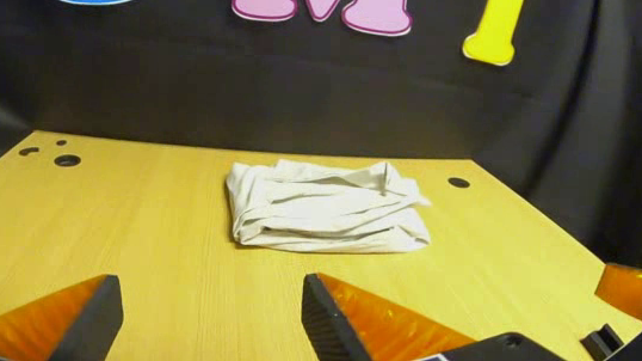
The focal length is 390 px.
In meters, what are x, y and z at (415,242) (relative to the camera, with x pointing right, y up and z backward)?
(0.163, -0.120, -0.628)

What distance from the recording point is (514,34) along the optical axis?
2.468 ft

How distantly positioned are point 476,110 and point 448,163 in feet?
0.558

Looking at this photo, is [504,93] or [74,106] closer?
[74,106]

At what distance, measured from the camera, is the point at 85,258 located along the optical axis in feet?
1.386

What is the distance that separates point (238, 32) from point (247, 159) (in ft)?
0.996

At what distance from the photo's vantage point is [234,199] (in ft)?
2.033

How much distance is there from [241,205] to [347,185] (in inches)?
7.66

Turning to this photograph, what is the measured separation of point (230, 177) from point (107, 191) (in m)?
0.219

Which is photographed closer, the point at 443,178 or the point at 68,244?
the point at 68,244

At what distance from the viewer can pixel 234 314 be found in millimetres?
430

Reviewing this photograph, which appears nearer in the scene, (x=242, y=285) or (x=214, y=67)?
(x=242, y=285)

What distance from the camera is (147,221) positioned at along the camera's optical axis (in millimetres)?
534

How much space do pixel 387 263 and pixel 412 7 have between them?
0.520 metres

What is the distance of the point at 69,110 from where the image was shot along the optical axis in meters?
0.662

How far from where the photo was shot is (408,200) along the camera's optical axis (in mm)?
693

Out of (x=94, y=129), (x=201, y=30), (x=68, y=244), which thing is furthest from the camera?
(x=94, y=129)

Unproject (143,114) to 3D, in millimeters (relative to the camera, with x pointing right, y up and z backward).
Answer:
(-359, 148, -706)

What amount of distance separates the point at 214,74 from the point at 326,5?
25.6 cm

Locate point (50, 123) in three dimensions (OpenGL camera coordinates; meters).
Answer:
(-0.588, 0.123, -0.677)

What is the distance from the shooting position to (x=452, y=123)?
34.78 inches

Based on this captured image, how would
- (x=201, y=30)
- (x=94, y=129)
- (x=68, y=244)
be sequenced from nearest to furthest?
(x=68, y=244)
(x=201, y=30)
(x=94, y=129)

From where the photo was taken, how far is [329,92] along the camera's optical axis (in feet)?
2.448
